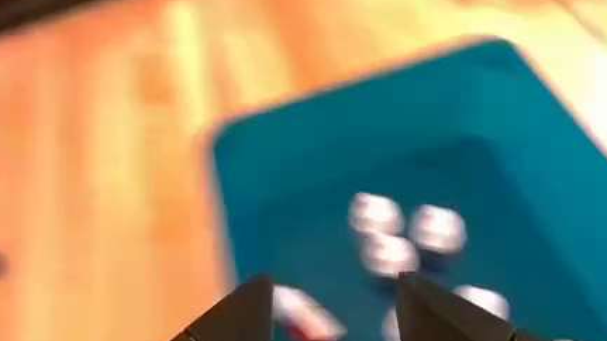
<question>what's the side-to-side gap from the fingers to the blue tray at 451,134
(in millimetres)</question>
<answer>91 millimetres right.</answer>
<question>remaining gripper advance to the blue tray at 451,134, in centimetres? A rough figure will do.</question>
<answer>21 centimetres.</answer>
